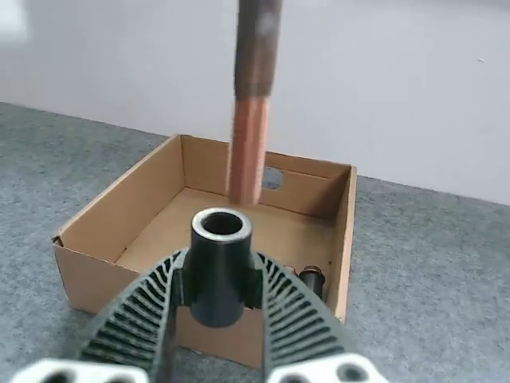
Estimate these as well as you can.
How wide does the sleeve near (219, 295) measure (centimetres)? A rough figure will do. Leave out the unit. 2
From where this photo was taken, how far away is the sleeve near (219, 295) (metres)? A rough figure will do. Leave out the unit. 0.11
